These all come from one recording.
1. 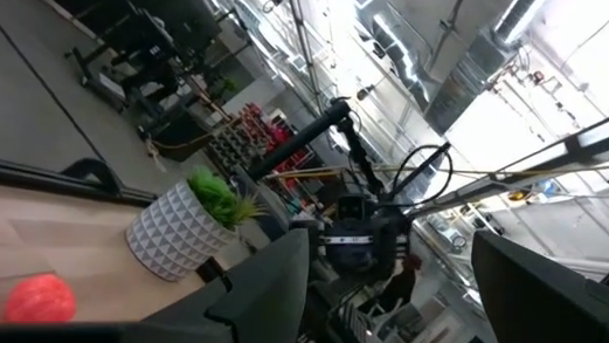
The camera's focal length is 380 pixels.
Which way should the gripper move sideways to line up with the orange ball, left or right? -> left
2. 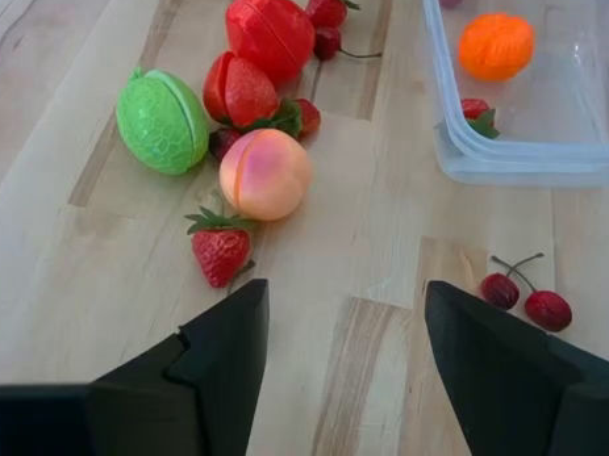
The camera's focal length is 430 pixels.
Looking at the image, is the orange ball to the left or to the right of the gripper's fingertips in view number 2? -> right
